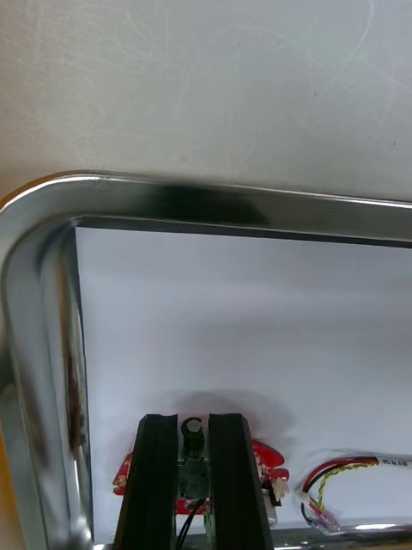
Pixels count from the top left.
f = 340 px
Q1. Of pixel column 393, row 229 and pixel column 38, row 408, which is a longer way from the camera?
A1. pixel column 38, row 408

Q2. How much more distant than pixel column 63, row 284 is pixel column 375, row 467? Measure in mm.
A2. 80

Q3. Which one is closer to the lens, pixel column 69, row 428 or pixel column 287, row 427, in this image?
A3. pixel column 69, row 428

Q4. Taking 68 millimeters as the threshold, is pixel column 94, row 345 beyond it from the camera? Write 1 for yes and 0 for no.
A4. 1

